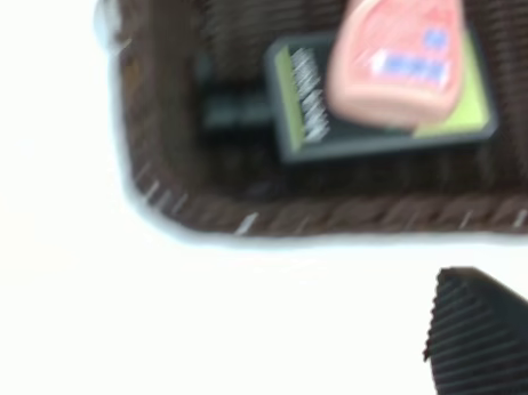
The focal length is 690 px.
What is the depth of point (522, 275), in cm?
37.1
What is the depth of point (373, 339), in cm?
36.7
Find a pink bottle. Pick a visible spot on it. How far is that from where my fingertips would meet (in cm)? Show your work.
Where the fingertips would meet: at (205, 294), depth ≈ 12.4 cm
Pink bottle: at (394, 69), depth ≈ 32.2 cm
Forward = object depth − fingertip depth = 32.2 − 12.4 = 19.8 cm
Right of the fingertips ≈ 9.3 cm
Down from the fingertips ≈ -5.6 cm
Distance = √(forward² + right² + down²) = √(19.8² + 9.3² + (-5.6)²) = 22.6 cm
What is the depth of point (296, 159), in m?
0.355
